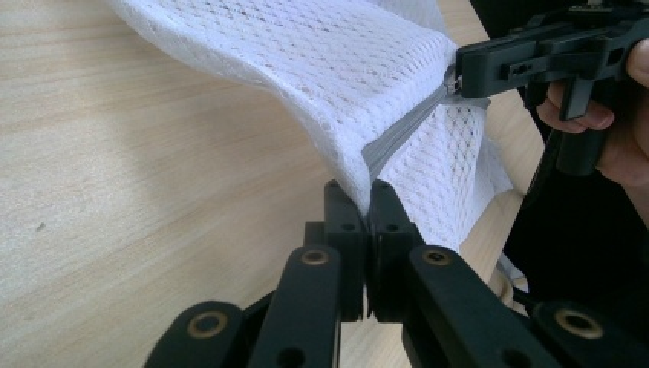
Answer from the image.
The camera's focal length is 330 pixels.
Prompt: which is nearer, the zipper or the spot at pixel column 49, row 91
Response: spot at pixel column 49, row 91

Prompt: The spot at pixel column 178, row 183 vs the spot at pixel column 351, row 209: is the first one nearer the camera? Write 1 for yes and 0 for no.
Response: 0

